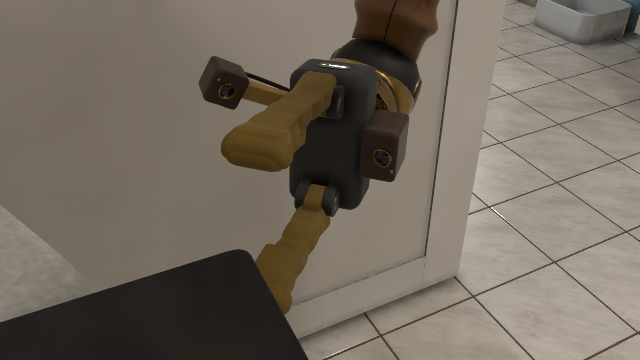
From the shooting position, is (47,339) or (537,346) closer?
(47,339)

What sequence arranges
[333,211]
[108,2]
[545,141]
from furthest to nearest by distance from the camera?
1. [545,141]
2. [108,2]
3. [333,211]

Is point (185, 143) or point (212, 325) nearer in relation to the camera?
point (212, 325)

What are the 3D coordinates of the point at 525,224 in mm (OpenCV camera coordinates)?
(574, 124, 1649)

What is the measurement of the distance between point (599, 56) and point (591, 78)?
238mm

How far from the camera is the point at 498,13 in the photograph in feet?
3.538

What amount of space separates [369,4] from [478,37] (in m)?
0.735

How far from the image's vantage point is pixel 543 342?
131.9 cm

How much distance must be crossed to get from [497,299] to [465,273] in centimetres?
10.7

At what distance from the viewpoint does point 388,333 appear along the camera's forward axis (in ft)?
4.415

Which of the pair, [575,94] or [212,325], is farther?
[575,94]

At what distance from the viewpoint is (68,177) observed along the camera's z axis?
0.873 m

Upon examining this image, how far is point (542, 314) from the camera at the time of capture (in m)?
1.385

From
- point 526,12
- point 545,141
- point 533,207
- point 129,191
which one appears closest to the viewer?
point 129,191

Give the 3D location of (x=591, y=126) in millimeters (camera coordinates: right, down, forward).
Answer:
(955, -188, 2074)

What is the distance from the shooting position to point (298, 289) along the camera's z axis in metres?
1.241

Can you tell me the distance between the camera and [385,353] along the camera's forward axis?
1300 mm

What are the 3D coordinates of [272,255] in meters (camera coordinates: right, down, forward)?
(-0.025, 0.040, 0.309)

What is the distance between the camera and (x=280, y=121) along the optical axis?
261 mm

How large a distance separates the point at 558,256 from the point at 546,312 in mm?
210

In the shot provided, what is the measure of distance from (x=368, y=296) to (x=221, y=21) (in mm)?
751

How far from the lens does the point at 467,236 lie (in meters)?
1.611

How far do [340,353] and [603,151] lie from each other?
3.928ft
